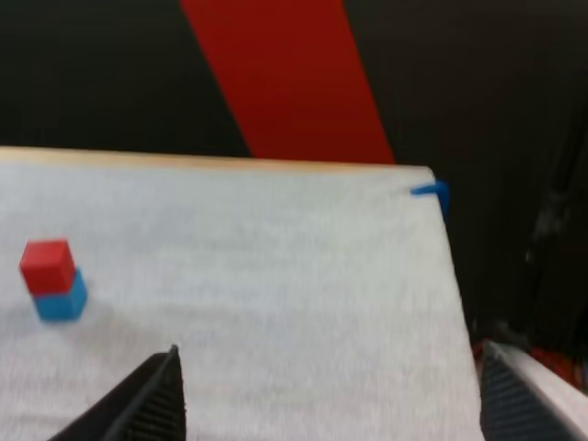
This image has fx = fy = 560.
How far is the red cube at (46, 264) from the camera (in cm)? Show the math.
True span ≈ 5.3 cm
Opposite edges: (45, 241), (48, 293)
Apparent span = √((48 − 45)² + (293 − 241)²) = 52 px
Distance from the camera = focal length × true span ÷ apparent span = 560 × 5.3 ÷ 52 = 57.1 cm
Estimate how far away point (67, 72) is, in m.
1.148
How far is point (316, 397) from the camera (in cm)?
52.1
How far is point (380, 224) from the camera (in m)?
0.745
